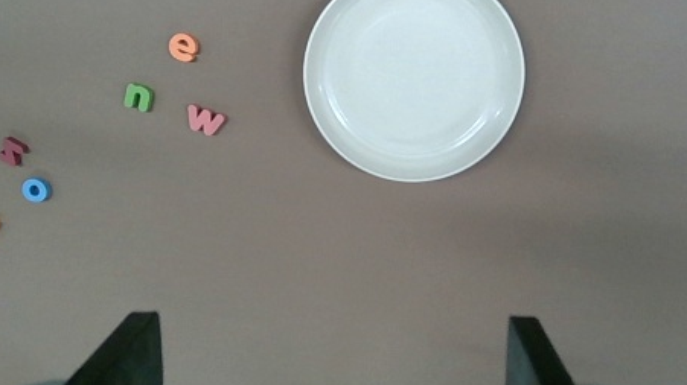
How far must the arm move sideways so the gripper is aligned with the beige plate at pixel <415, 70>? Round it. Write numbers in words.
five centimetres to the right

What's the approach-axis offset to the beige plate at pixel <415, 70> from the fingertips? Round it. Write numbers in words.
thirty-nine centimetres

